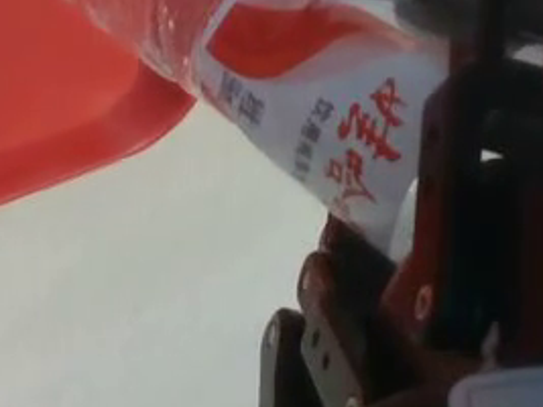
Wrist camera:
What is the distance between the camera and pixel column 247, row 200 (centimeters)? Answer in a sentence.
Pixel column 247, row 200 is at a depth of 55.9 centimeters.
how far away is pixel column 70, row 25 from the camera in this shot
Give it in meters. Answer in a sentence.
From the lens, pixel column 70, row 25 is about 0.395 meters away.
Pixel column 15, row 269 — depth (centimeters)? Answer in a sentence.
The estimated depth of pixel column 15, row 269 from the camera is 46.0 centimeters.
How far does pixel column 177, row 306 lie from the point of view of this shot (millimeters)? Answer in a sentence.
In camera coordinates, pixel column 177, row 306 has a depth of 570 millimeters.
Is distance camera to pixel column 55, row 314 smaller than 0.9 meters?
Yep
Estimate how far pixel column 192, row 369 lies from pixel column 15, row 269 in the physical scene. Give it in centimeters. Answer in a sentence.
The vector from pixel column 15, row 269 to pixel column 192, row 369 has a length of 17.8 centimeters.
